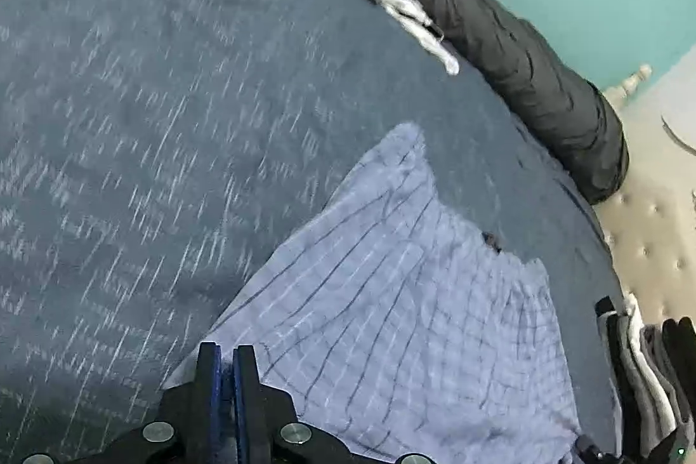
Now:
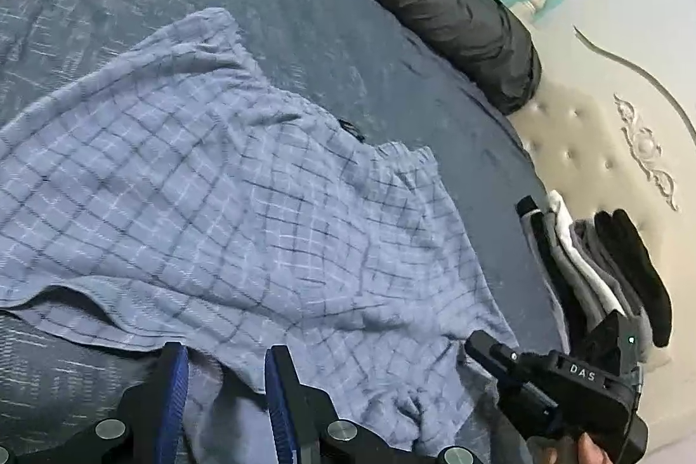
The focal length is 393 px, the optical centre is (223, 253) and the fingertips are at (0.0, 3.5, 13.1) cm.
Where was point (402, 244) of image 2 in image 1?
[517, 356]
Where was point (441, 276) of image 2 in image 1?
[539, 384]
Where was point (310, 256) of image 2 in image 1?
[455, 370]
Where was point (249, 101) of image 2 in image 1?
[428, 225]
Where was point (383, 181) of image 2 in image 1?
[509, 295]
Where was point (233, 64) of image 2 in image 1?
[421, 189]
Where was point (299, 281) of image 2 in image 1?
[447, 396]
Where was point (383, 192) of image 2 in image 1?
[508, 305]
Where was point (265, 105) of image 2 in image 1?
[438, 227]
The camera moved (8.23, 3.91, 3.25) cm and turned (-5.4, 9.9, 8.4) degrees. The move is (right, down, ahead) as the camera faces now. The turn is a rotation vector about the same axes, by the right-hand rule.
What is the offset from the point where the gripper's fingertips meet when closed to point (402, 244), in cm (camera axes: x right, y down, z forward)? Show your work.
Match in image 1: (517, 356)
Lens distortion: too large to triangulate
Depth by eye ≈ 27.7 cm
Right of the camera ≈ 13.6 cm
Down from the camera ≈ -0.7 cm
From the fingertips = (right, down, depth) − fingertips = (13.6, -0.7, 27.7) − (0.0, 3.5, 13.1) = (13.6, -4.2, 14.6) cm
Is that point where the fingertips would close? no
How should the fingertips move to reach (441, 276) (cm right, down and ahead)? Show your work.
Match in image 1: (539, 384)
Lens distortion: too large to triangulate
Depth by eye ≈ 29.4 cm
Right of the camera ≈ 18.3 cm
Down from the camera ≈ 1.9 cm
From the fingertips = (right, down, depth) − fingertips = (18.3, 1.9, 29.4) − (0.0, 3.5, 13.1) = (18.3, -1.6, 16.3) cm
Is that point where the fingertips would close? no
